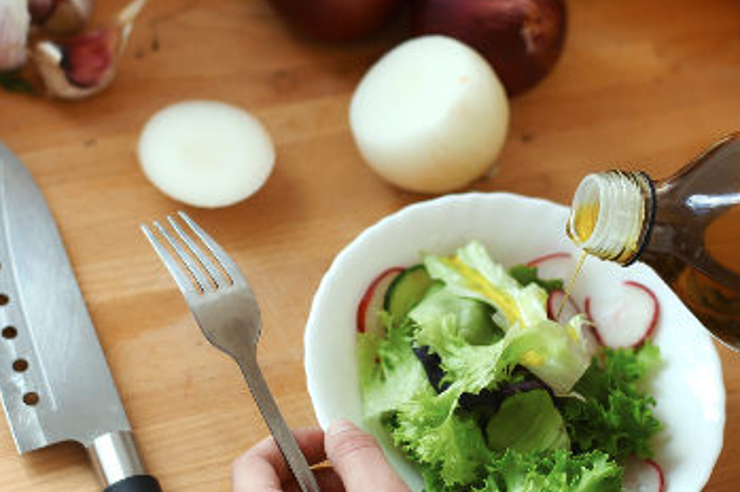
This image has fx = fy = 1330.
Prompt: Checking: how far is the white bowl @ [512, 249] from my camera right now?
Response: 64.5 centimeters.

Prompt: Find the depth of the chef's knife @ [79, 410].
Response: 59.0 centimeters.

Prompt: From this vantage point, how far off is the spot at [43, 109]?
Response: 69.7 centimeters.

Prompt: What is the distance between the chef's knife @ [79, 410] and the white bowl @ [512, 249], measured point to point?
Response: 21.5 centimeters.

Prompt: Compared with the spot at [465, 34], is the spot at [554, 401] closer to the camera? Write 1 for yes and 0 for no.
Response: 1

Prompt: how far apart the spot at [465, 34] and the spot at [554, 401]
Response: 21.8 centimeters.

Prompt: Work out how far the spot at [43, 109] is from the spot at [611, 410].
Response: 33.5 centimeters.

Prompt: What is the distance between the camera and the spot at [611, 410]?
Response: 58.1 centimeters.

